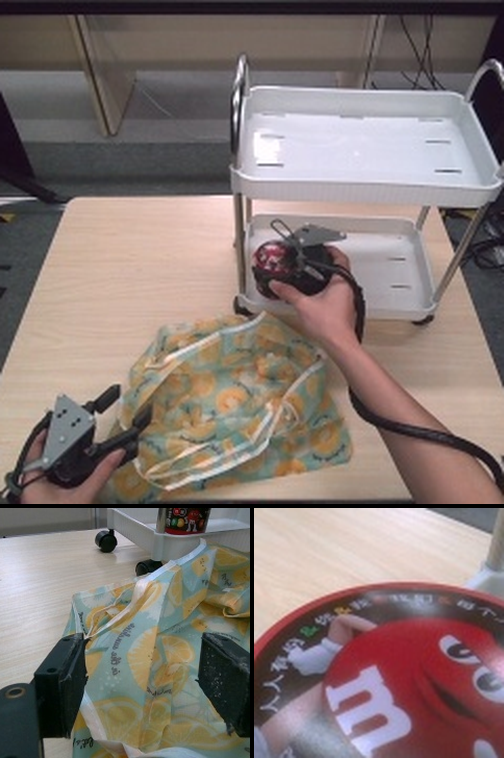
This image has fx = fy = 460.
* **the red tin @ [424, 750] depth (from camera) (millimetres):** 69
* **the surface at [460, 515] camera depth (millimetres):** 1566
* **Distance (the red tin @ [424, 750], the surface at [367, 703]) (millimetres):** 12
